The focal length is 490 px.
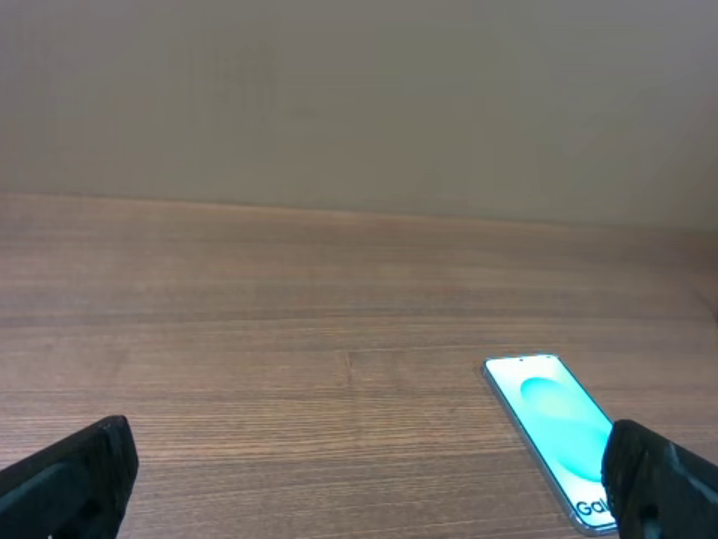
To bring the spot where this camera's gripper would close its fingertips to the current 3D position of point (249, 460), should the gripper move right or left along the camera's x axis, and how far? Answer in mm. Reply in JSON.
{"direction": "left", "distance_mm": 68}

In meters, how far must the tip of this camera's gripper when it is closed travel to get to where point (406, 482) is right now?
0.22

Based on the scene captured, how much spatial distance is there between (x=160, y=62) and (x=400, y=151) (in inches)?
11.12

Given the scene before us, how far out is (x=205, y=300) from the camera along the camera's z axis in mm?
427

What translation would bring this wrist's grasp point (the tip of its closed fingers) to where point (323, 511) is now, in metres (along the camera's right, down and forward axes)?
(-0.022, 0.100, 0.172)

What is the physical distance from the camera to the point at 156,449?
29.1cm

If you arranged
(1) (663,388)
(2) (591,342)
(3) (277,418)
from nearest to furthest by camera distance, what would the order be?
(3) (277,418)
(1) (663,388)
(2) (591,342)

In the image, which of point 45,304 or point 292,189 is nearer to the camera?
point 45,304

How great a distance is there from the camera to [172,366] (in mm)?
352

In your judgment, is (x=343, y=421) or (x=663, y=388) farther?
(x=663, y=388)

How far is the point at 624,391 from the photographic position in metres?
0.38

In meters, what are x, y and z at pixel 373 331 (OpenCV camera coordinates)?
(0.012, 0.053, 0.415)

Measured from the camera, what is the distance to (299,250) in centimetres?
52.2

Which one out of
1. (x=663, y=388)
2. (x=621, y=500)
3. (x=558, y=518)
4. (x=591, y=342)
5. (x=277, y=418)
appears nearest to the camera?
(x=621, y=500)

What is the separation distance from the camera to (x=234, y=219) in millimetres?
569

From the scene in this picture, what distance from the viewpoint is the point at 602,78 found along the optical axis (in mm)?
586

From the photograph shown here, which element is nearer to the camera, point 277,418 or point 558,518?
point 558,518

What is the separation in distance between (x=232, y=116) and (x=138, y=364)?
12.43 inches

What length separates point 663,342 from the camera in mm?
450

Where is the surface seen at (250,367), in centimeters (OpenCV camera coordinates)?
(-8.0, 7.2, 36.0)

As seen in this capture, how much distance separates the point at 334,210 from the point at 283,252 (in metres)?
0.13

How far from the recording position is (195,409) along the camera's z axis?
0.32 m

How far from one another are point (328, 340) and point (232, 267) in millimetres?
142

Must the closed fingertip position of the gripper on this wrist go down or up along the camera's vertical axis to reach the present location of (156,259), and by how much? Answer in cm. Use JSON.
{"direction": "up", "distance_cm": 4.3}

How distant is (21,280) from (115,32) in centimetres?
26.4

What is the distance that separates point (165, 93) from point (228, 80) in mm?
69

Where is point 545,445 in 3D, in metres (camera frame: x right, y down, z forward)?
(0.123, 0.116, 0.315)
